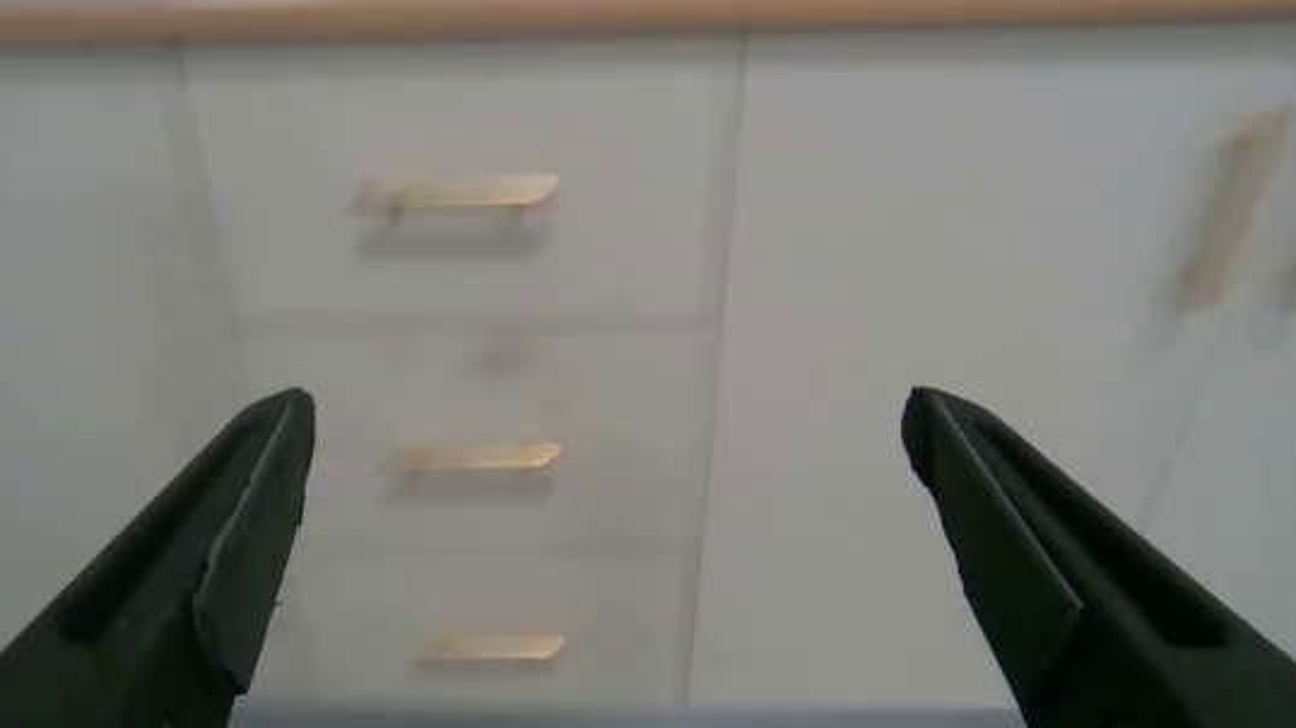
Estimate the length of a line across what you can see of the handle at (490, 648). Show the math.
Actual size ~ 14.3 cm
Edge pixels: (425, 648), (562, 648)
Size in pixels = 562 - 425 = 137 px
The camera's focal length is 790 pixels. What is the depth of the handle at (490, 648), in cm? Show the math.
Distance = focal length * actual size / size in pixels = 790 * 14.3 / 137 = 82.5 cm
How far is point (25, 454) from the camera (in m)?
0.69
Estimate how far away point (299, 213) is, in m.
0.58
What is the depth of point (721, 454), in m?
0.70
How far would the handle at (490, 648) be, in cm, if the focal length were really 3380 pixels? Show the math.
Distance = focal length * actual size / size in pixels = 3380 * 14.3 / 137 = 352.8 cm
